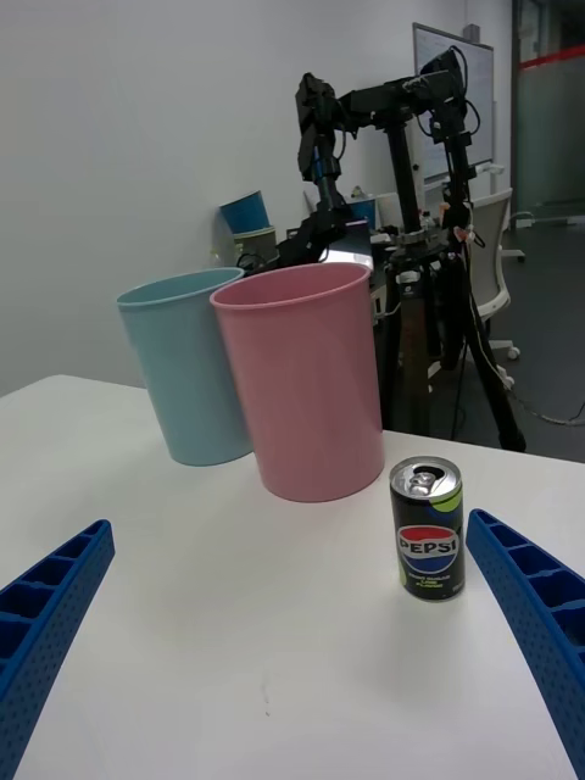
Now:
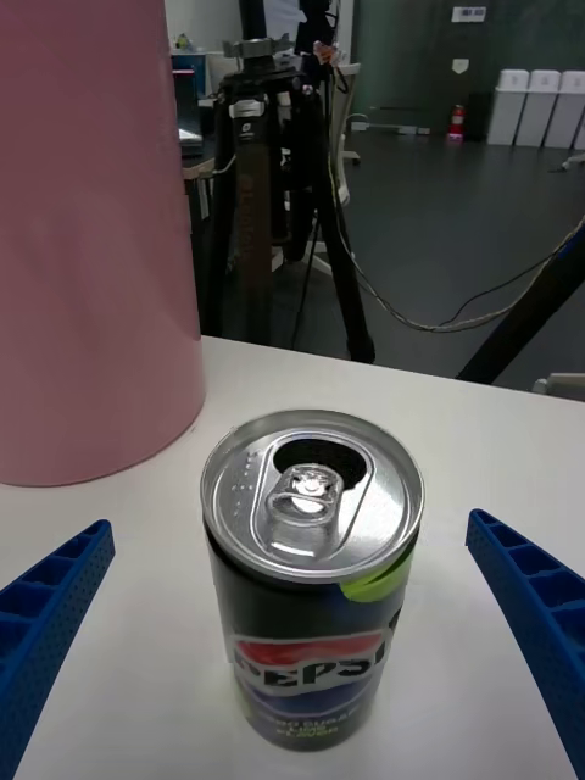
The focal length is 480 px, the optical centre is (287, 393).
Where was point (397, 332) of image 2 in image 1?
[567, 424]
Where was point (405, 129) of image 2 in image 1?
[574, 219]
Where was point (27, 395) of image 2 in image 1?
[308, 456]
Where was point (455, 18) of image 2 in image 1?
out of view
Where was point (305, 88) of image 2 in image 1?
[449, 255]
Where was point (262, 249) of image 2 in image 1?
[421, 367]
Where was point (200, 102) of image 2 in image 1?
[372, 239]
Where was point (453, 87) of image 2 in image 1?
out of view
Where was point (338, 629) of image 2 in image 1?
[433, 522]
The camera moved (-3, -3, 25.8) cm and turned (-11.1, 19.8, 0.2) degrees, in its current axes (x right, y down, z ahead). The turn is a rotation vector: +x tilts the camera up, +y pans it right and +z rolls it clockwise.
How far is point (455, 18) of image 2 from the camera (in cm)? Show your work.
Same point in image 1: out of view, so can't triangulate
Depth ~ 531.7 cm
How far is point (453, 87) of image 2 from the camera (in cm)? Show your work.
Same point in image 1: out of view, so can't triangulate
Depth ~ 565.1 cm
